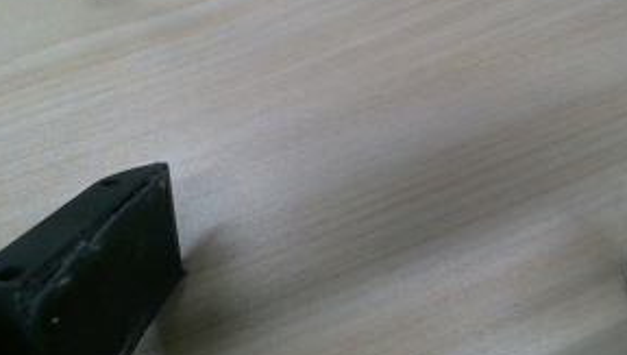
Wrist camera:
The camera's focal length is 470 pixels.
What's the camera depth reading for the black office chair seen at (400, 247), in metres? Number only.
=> not visible
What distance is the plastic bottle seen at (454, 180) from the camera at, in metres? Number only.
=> not in the image
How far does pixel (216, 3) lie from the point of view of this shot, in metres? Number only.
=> 0.136
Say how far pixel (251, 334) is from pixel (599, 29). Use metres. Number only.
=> 0.120
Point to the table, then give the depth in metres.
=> (427, 116), 0.117 m
